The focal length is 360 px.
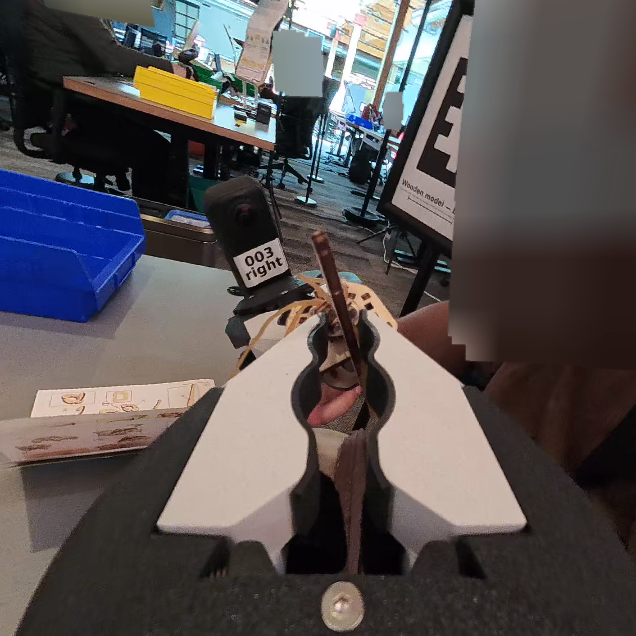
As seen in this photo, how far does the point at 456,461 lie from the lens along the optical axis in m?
0.07

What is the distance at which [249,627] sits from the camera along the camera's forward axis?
4.4 centimetres

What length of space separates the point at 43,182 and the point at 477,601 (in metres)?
0.71

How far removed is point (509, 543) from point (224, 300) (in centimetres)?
60.0

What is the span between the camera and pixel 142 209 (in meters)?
1.68

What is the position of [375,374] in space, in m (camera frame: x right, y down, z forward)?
(0.017, 0.017, 0.103)

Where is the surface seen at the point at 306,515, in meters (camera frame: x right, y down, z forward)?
(-0.002, 0.040, 0.070)

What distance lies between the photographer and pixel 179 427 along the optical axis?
84mm

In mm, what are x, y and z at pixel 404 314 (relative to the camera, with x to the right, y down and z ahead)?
(169, -3, 685)

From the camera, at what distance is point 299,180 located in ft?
14.25

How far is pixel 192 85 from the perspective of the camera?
5.205 ft

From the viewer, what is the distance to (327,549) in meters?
0.29

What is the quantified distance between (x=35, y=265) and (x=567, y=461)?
22.21 inches

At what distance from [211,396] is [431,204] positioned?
582 millimetres

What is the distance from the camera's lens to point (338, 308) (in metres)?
0.13

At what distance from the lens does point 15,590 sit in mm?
236
